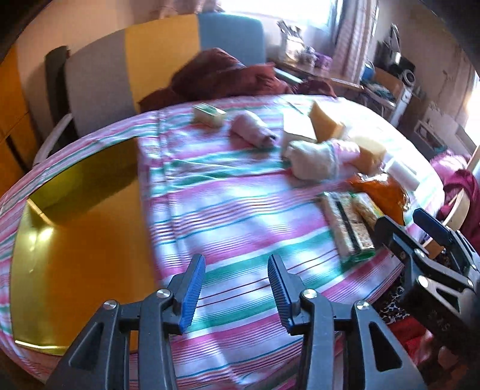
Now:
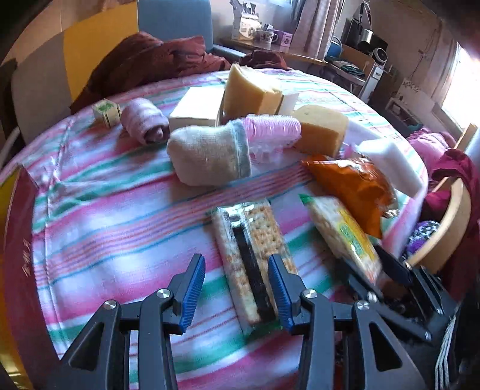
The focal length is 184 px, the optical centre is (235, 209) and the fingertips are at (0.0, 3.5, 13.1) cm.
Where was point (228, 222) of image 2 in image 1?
[333, 199]
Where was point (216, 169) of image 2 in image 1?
[320, 170]
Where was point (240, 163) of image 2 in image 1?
[332, 169]
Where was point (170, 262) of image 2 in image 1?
[300, 221]
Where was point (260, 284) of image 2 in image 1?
[352, 233]
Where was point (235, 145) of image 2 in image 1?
[331, 157]
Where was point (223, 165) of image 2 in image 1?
[325, 169]
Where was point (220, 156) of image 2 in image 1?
[323, 163]
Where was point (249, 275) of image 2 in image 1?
[347, 228]
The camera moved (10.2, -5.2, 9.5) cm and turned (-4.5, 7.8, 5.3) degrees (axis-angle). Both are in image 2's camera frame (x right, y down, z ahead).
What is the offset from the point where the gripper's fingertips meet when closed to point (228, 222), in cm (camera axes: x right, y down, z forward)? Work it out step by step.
Same point in image 1: (333, 199)
Lens distortion: too large to triangulate
Estimated depth ≈ 14.2 cm
Right of the camera = (x - centre x) * depth / focal length = (228 - 235) * 14.2 / 184 = -0.5 cm
Down from the camera = (y - centre y) * depth / focal length = (222 - 209) * 14.2 / 184 = 1.0 cm
Offset = (right, down, depth) - fingertips = (-0.5, 1.0, 14.2) - (0.0, 3.5, 13.1) = (-0.5, -2.5, 1.1) cm
Between the fingers? no
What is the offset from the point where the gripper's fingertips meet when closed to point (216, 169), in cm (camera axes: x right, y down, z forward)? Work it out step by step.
Same point in image 1: (320, 170)
Lens distortion: too large to triangulate
Estimated depth ≈ 16.2 cm
Right of the camera = (x - centre x) * depth / focal length = (216 - 235) * 16.2 / 184 = -1.7 cm
Down from the camera = (y - centre y) * depth / focal length = (169 - 209) * 16.2 / 184 = -3.5 cm
Offset = (right, down, depth) - fingertips = (-1.7, -3.5, 16.2) - (0.0, 3.5, 13.1) = (-1.7, -7.0, 3.1) cm
Between the fingers? no
